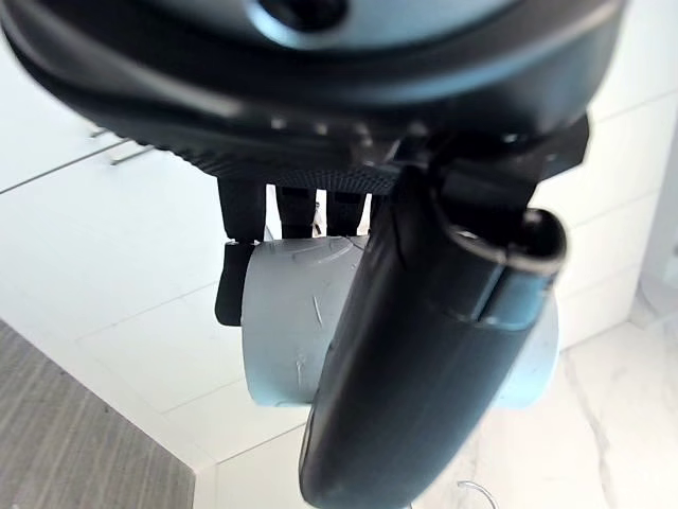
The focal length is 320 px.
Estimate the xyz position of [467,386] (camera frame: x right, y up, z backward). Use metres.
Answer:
(0.022, -0.023, -0.060)

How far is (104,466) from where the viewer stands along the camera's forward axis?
2.983 ft

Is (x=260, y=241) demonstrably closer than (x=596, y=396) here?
Yes

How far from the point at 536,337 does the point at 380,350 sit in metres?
0.075

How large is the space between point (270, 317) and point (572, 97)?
0.088m

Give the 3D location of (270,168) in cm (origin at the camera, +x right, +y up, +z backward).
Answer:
(-1.9, 2.3, -7.7)

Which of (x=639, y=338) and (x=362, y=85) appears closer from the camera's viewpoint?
(x=362, y=85)

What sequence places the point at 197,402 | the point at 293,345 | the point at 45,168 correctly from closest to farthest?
the point at 293,345 → the point at 45,168 → the point at 197,402

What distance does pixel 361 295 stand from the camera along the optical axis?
0.212 feet

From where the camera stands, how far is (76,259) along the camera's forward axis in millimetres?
754

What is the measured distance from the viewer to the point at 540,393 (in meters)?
0.109

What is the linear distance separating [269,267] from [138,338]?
3.198ft

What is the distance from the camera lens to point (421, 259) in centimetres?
5.3

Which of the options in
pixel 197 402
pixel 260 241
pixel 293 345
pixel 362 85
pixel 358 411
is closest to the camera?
pixel 362 85

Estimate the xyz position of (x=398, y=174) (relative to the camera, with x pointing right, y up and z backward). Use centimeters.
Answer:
(1.0, 1.8, -6.5)

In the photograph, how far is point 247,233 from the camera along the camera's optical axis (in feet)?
0.435

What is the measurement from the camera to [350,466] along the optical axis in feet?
0.242

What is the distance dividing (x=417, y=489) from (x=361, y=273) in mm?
54

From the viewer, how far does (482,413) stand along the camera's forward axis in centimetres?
6.7

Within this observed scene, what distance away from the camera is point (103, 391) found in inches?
37.84

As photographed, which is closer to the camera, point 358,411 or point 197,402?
point 358,411

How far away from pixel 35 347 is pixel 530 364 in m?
1.167

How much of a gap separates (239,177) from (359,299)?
50 millimetres
